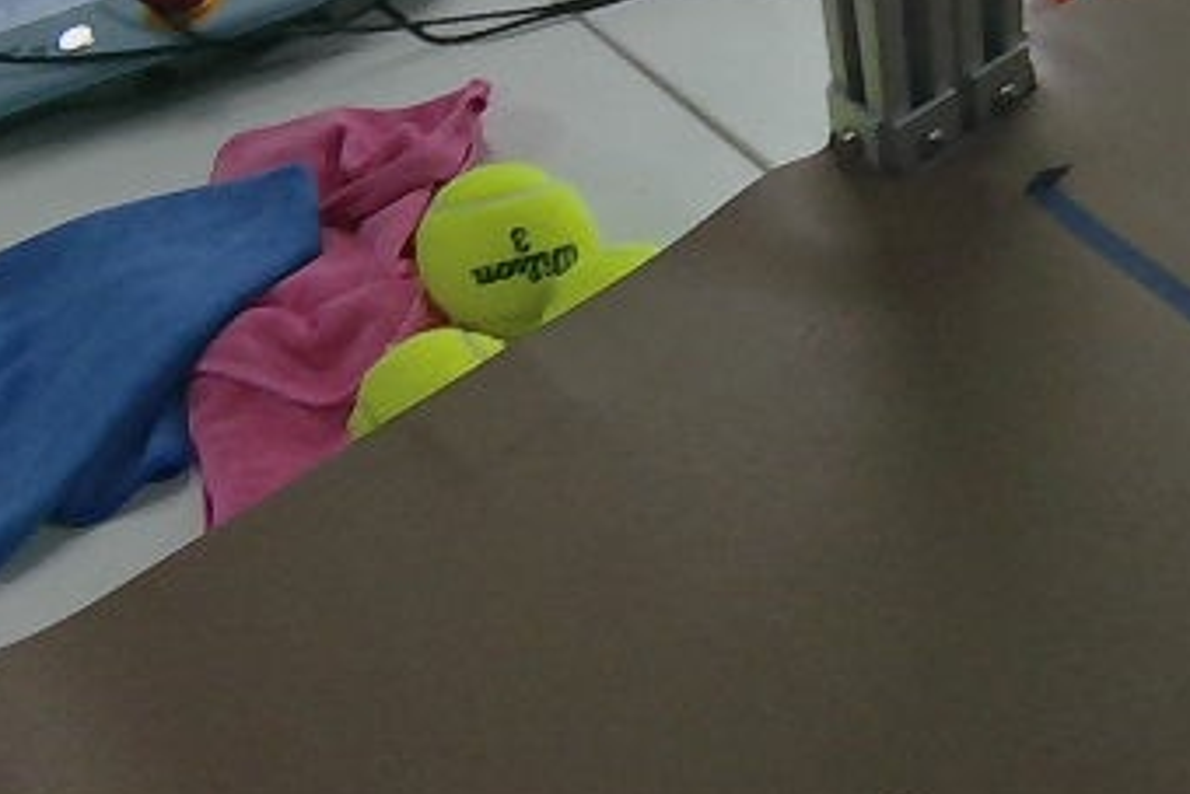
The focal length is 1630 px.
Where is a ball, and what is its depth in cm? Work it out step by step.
Location: (509, 229)
Endpoints: (442, 313), (555, 176)
Size in pixels = sqrt((555 - 442)^2 + (313 - 176)^2) = 178 px
Actual size: about 6.6 cm
Depth = focal length * actual size / size in pixels = 1630 * 6.6 / 178 = 60.4 cm
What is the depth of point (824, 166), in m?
0.534
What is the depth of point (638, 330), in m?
0.491
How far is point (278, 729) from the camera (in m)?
0.411
